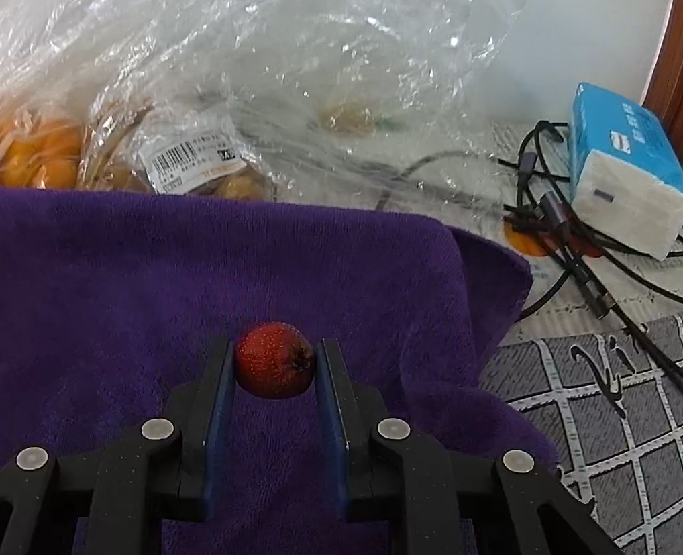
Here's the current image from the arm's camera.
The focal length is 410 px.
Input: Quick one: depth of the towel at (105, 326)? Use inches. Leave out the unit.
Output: 6.6
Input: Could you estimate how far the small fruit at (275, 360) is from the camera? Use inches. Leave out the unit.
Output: 4.2
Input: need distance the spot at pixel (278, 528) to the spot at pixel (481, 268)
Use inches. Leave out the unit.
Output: 5.5
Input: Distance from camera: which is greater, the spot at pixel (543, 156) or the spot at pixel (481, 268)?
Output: spot at pixel (543, 156)
